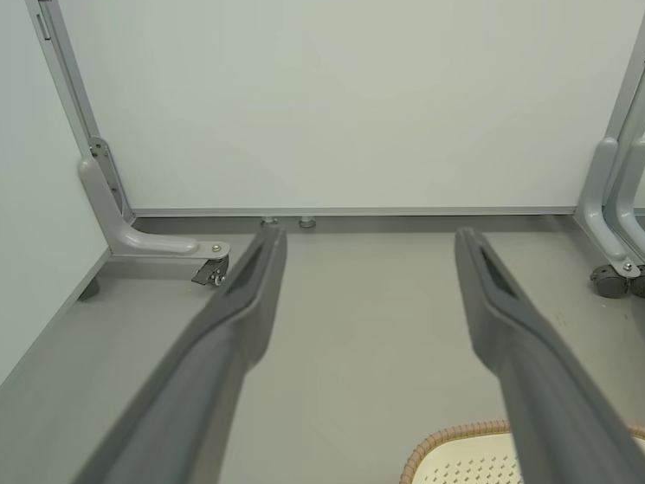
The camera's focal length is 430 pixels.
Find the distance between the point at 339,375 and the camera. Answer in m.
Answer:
0.665 metres.
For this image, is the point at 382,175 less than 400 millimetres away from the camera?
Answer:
No.
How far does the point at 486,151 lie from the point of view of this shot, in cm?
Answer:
78.9 centimetres.
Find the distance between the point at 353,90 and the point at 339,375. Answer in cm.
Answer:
47.7 centimetres.
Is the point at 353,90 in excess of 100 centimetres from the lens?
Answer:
No.
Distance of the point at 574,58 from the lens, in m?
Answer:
0.677 metres.
